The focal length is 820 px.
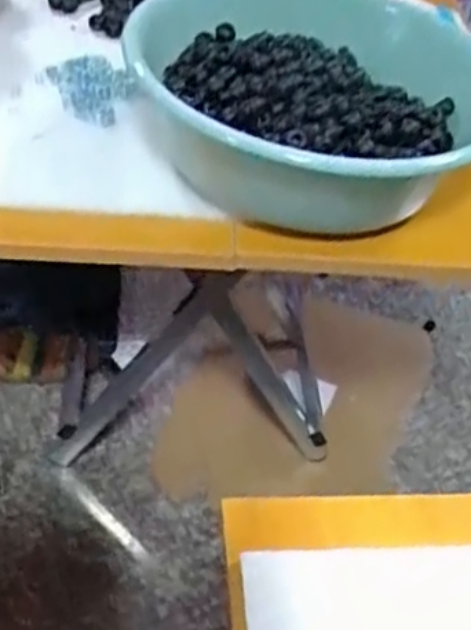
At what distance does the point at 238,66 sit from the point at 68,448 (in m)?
0.58

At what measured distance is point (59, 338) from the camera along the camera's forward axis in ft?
3.75

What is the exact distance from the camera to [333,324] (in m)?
1.32

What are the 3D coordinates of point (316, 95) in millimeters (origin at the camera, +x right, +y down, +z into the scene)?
(66, -179, 681)

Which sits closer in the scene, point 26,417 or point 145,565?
point 145,565

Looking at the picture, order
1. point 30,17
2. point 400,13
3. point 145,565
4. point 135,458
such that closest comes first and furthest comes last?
point 400,13 → point 30,17 → point 145,565 → point 135,458

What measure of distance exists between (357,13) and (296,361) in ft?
2.13

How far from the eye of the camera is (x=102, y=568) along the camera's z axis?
99.0 centimetres

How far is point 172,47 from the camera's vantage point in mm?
757

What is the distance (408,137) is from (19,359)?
0.68 metres

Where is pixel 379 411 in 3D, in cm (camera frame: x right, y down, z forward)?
(22.9, 15.4, 129.9)

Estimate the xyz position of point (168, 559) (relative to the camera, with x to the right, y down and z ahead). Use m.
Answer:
(-0.083, 0.304, 1.002)

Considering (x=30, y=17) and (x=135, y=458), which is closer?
(x=30, y=17)

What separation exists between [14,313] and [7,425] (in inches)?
5.98

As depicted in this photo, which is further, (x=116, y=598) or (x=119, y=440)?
(x=119, y=440)

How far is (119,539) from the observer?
1.01 metres

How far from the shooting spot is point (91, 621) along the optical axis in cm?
94.8

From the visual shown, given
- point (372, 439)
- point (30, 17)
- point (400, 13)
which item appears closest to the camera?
point (400, 13)

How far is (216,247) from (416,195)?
0.17m

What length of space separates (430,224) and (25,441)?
612mm

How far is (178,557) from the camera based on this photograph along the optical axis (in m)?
1.00

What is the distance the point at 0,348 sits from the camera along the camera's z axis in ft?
3.74

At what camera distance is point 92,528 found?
1021 millimetres
